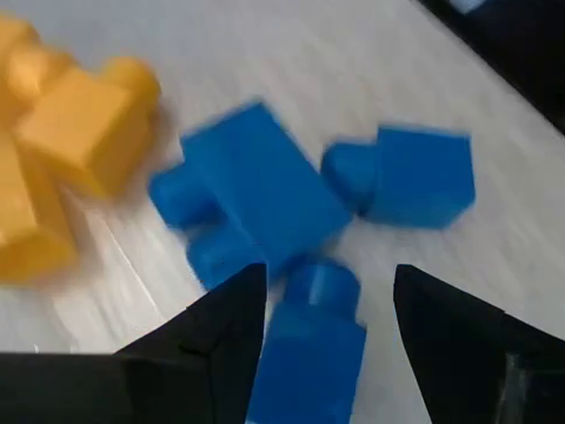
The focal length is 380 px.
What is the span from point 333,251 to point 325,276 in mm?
35

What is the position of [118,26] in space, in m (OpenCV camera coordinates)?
(-0.090, -0.102, 0.209)

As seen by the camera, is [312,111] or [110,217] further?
[312,111]

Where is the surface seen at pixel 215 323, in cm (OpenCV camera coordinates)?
(-1.2, 2.0, 7.0)

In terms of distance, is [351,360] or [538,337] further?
[351,360]

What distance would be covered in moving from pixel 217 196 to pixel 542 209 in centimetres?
15.5

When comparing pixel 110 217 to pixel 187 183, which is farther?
pixel 110 217

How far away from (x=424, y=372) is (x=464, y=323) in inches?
0.88

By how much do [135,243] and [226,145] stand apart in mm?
58

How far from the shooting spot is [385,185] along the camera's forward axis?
5.79 inches

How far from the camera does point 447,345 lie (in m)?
0.073

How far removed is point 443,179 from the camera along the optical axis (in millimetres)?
148

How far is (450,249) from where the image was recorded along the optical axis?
170 mm

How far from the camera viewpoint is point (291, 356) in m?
0.119

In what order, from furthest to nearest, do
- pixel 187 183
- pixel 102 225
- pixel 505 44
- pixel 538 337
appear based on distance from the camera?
1. pixel 505 44
2. pixel 102 225
3. pixel 187 183
4. pixel 538 337

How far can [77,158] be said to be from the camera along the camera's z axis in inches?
5.51

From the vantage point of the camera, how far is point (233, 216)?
13.6 centimetres

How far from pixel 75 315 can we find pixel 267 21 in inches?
7.09

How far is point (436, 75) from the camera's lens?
0.692 feet

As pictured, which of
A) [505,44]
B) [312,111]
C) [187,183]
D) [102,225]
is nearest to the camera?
[187,183]

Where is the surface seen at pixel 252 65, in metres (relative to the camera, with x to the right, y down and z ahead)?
(-0.016, -0.078, 0.205)

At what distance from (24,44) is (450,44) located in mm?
218

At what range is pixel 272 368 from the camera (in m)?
0.117
